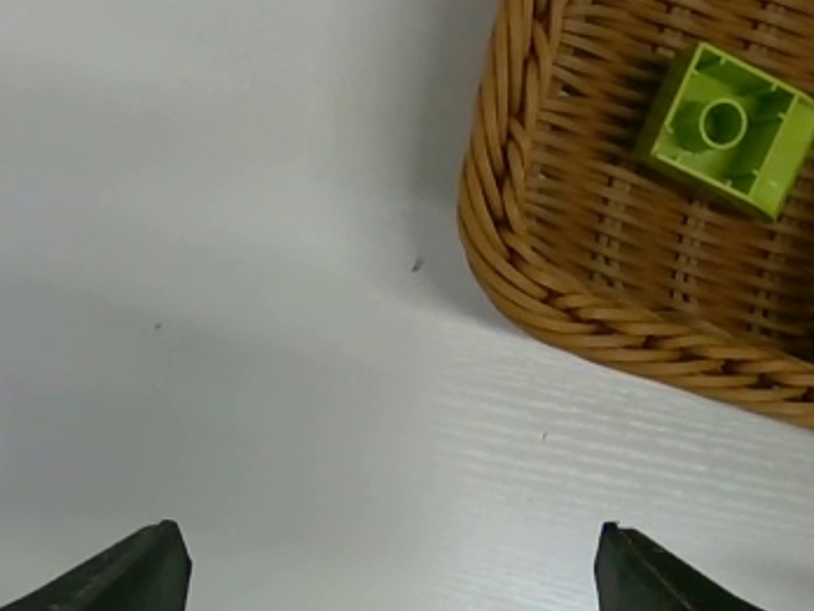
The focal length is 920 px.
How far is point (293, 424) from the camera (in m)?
0.288
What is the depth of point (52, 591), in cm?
11.3
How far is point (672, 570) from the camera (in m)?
0.122
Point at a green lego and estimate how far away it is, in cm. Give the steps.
Position in the image: (730, 127)
Edge pixels: (660, 96), (801, 163)
Apparent size = sqrt((801 - 660)^2 + (163 - 96)^2) = 156 px
Actual size: about 4.4 cm
Depth = focal length * actual size / apparent size = 920 * 4.4 / 156 = 25.9 cm
